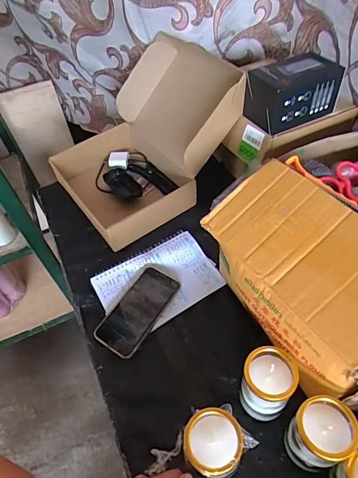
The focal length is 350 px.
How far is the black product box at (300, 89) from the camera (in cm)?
62.7
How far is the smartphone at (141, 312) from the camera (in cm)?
60.6
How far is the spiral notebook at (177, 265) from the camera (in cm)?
63.7
